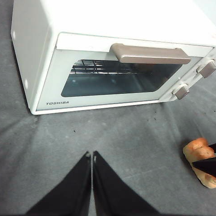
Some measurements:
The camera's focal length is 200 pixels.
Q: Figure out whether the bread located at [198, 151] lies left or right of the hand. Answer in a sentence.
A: The bread located at [198, 151] lies to the gripper's right.
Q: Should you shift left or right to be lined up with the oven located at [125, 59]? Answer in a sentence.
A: Aligning the TCP with the oven located at [125, 59] requires a shift to the right.
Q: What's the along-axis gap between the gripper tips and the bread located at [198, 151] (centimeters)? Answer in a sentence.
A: To be level with the bread located at [198, 151], the gripper must still advance 27.2 centimeters.
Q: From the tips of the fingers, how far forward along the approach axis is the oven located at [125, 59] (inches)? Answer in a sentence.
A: Measured along the approach axis, the fingertips are short of the oven located at [125, 59] by 6.3 inches.
